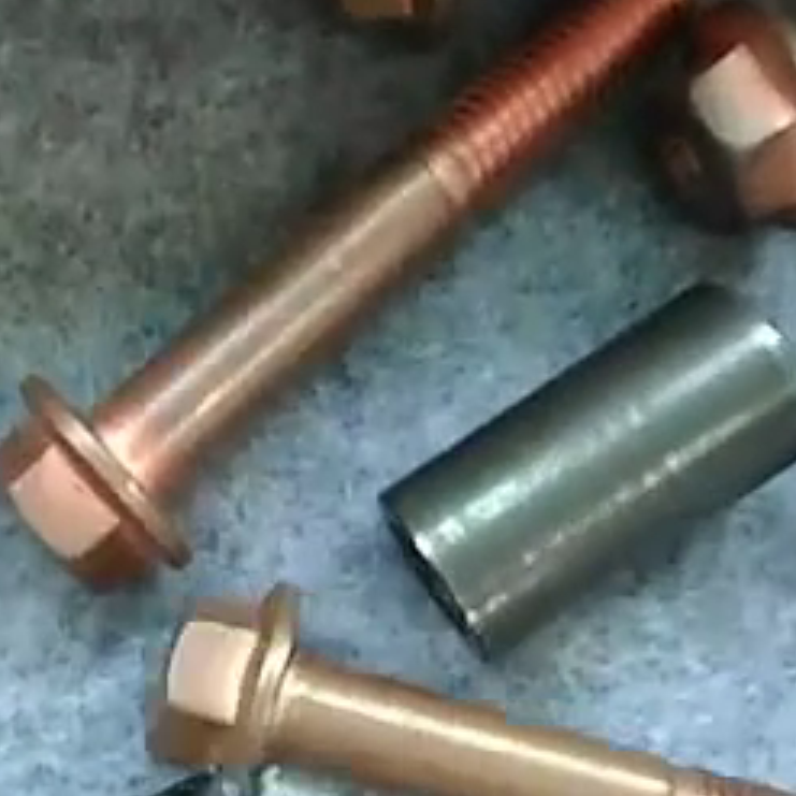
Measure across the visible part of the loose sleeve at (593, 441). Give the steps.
True span ~ 1.5 cm
Opposite edges: (552, 380), (656, 536)
Apparent span = sqrt((656 - 552)**2 + (536 - 380)**2) = 187 px
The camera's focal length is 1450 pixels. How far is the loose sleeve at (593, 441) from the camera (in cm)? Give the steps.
Depth = focal length * true span / apparent span = 1450 * 1.5 / 187 = 11.6 cm
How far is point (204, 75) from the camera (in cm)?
13.0
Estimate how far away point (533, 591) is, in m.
0.118
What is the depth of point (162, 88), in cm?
12.9
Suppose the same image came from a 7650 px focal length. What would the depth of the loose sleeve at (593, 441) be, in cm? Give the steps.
Depth = focal length * true span / apparent span = 7650 * 1.5 / 187 = 61.4 cm
